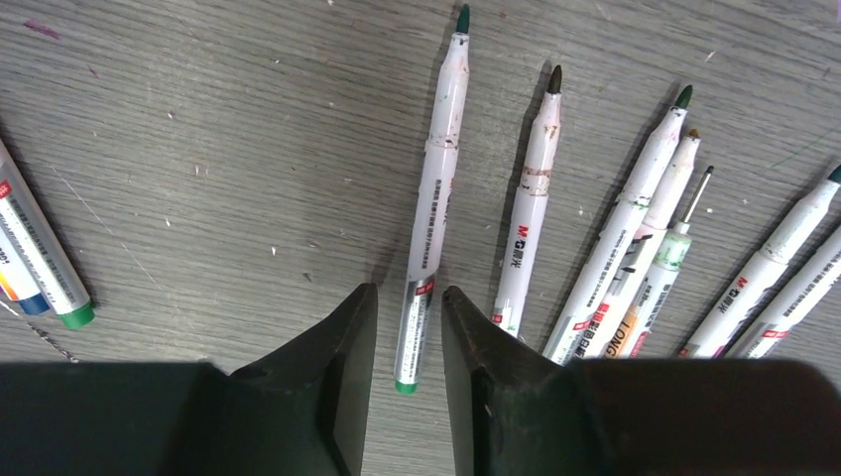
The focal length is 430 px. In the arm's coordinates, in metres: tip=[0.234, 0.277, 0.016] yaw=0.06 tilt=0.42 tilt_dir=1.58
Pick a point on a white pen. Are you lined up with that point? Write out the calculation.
White pen: pixel (761, 273)
Spot straight below the gripper: (406, 295)
Gap right in the picture: about 0.124 m
Gap up in the picture: about 0.008 m
Picture right, in the arm's axes = (cos(yaw), sin(yaw)) = (cos(0.06), sin(0.06)) = (0.998, 0.060)
Picture up, in the arm's axes = (-sin(yaw), cos(yaw)) = (-0.060, 0.998)
Move = gap right * picture right + gap up * picture up = 0.124 * (0.998, 0.060) + 0.008 * (-0.060, 0.998) = (0.123, 0.015) m
Goal = tip + move = (0.234, 0.277) + (0.123, 0.015) = (0.357, 0.292) m
Length of the move = sqrt(0.123^2 + 0.015^2) = 0.124 m
Lined up (within 0.02 m)? 0.124 >= 0.02, so no
